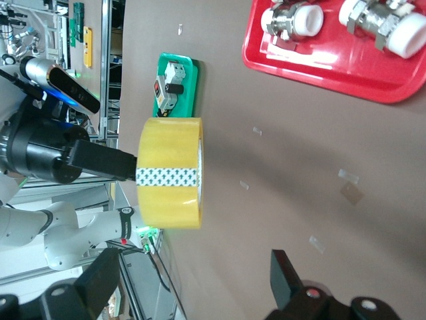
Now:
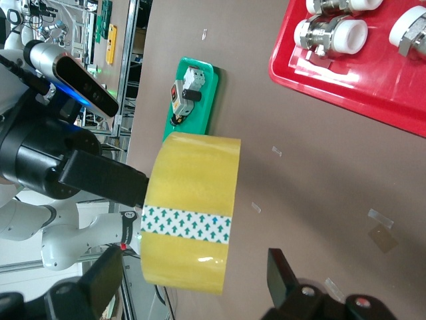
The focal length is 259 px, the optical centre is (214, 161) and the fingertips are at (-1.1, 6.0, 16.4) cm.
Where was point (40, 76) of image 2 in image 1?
[34, 85]
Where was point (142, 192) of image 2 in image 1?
[132, 167]
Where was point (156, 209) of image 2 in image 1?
[145, 169]
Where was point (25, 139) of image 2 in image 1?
[31, 137]
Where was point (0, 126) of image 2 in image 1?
[8, 129]
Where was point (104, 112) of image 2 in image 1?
[88, 109]
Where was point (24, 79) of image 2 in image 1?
[25, 89]
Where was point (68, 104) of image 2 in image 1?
[57, 106]
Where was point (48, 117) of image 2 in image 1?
[43, 118]
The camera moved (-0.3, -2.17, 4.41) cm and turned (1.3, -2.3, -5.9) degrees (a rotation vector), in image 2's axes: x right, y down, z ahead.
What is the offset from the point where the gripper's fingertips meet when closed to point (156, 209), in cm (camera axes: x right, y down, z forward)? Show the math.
Same point in image 1: (145, 169)
Lens distortion: small
Without the rotation = (145, 169) rotated by (-1.3, 2.3, 5.9) degrees = (155, 168)
Parallax in y = 168 - 209 = -41 px
Pixels from centre = 168 - 161 = 7 px
Depth = (focal length · move down - pixels from centre · move ahead) / parallax = (259 · (-2.17) - 7 · 4.41) / (-41) = (-562.03 - 30.87) / (-41) = -592.9 / (-41) = 14.5 cm
Right of the camera = (x - centre x) · depth / focal length = (156 - 214) · 14.5 / 259 = -3.2 cm
Down from the camera = (y - centre y) · depth / focal length = (209 - 161) · 14.5 / 259 = 2.7 cm
Offset = (right, down, depth) - fingertips = (-3.2, 2.7, 14.5) - (-1.1, 6.0, 16.4) = (-2.1, -3.3, -1.9) cm
Would closing now pinch that exact spot? no
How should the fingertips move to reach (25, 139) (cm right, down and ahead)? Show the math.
Same point in image 1: (31, 137)
Lens distortion: small
Without the rotation = (31, 137) rotated by (-1.3, 2.3, 5.9) degrees = (50, 126)
Parallax in x = 50 - 25 = 25 px
Pixels from centre = 50 - 214 = -164 px
Depth = (focal length · move right - pixels from centre · move ahead) / parallax = (259 · (-0.3) - (-164) · 4.41) / 25 = (-77.7 - (-723.24)) / 25 = 645.54 / 25 = 25.8 cm
Right of the camera ≈ -19.1 cm
Down from the camera ≈ -2.2 cm
Offset = (right, down, depth) - fingertips = (-19.1, -2.2, 25.8) - (-1.1, 6.0, 16.4) = (-18.0, -8.2, 9.4) cm
Would closing now pinch that exact spot? no
